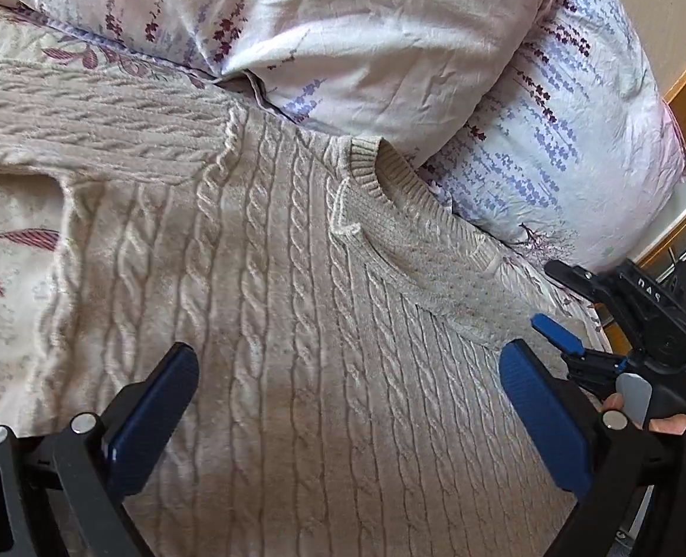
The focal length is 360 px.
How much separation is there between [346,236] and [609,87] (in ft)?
1.22

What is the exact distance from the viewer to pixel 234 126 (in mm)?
228

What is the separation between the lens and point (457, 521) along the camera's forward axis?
0.15 metres

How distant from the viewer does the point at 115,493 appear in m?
0.05

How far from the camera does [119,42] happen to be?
204mm

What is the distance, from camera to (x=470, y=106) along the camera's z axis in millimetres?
303

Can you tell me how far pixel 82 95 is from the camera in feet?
0.54

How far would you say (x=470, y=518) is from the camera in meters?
0.15

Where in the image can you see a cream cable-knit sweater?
[294,332]

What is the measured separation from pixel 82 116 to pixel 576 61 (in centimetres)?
46.4

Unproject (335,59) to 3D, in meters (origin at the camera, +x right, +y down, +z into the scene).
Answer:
(-0.006, -0.161, 0.233)

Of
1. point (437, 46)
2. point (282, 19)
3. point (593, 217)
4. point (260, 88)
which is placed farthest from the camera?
point (593, 217)

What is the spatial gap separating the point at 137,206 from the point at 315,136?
179mm

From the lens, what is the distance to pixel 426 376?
0.668 ft

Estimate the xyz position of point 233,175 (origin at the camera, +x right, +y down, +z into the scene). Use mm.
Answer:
(-66, -61, 204)

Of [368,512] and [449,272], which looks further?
[449,272]

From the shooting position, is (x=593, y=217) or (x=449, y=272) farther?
(x=593, y=217)

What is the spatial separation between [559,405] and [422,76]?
0.889 ft
